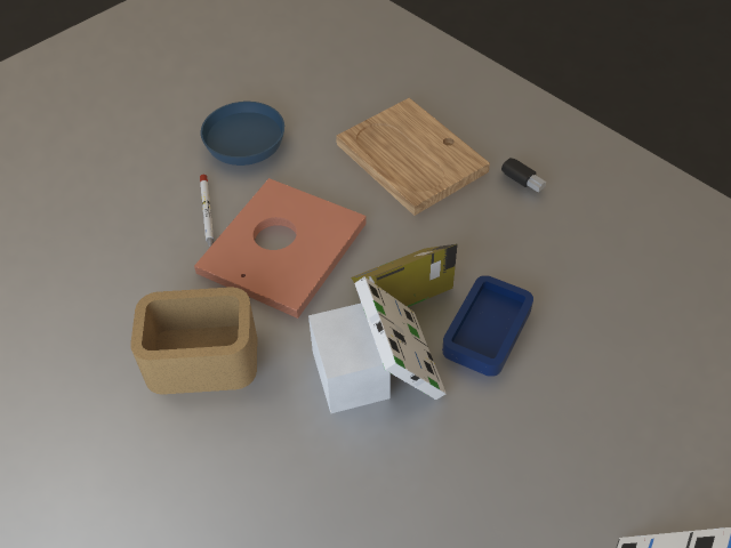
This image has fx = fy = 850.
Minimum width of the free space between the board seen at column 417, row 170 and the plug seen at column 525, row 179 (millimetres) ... 12
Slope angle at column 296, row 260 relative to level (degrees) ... 0
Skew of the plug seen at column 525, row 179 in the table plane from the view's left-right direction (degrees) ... 46
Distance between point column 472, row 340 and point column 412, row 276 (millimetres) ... 76
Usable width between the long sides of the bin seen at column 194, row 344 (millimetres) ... 51
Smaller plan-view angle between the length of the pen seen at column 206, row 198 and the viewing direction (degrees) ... 9
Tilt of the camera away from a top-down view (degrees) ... 39
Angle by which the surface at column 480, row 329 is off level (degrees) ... 0
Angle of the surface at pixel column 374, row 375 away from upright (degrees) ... 0
